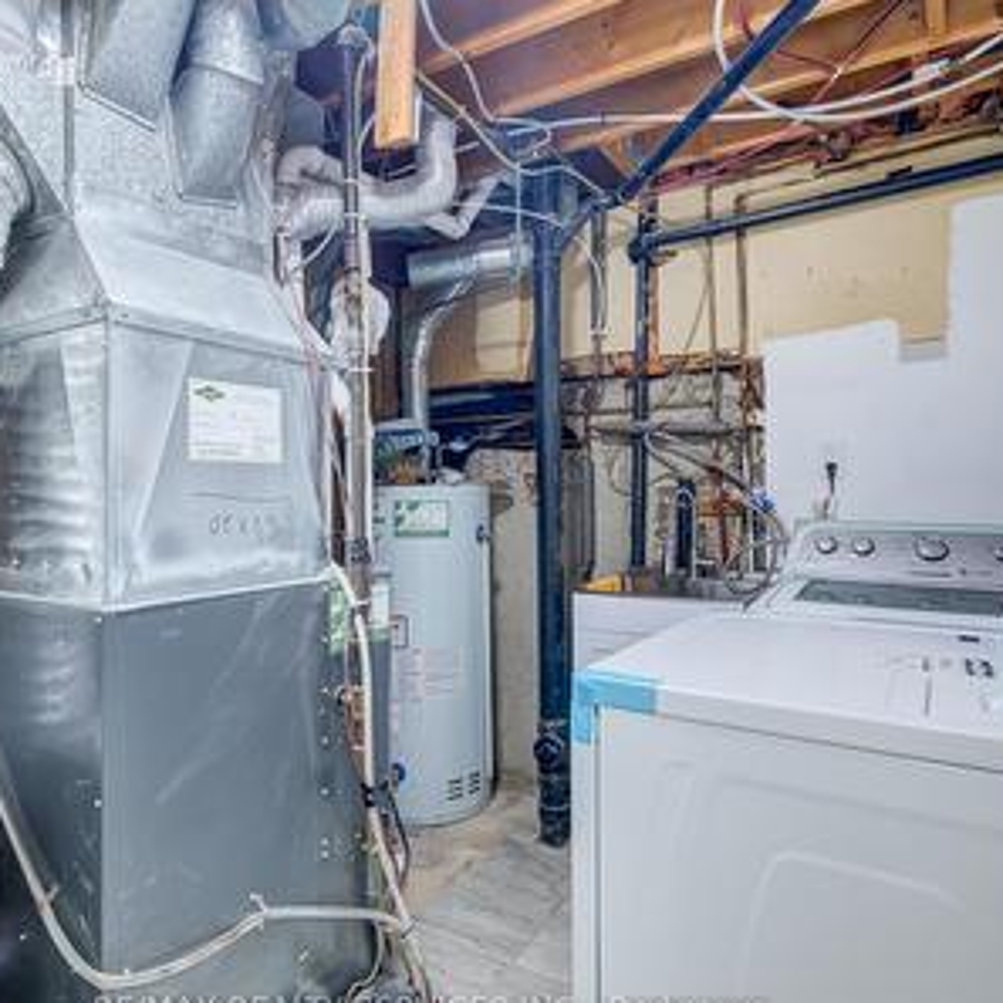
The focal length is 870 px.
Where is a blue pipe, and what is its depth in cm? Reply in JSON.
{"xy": [548, 515], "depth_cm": 255.3}
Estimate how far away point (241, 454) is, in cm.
152.7
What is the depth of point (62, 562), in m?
1.398
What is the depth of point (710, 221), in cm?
255.6
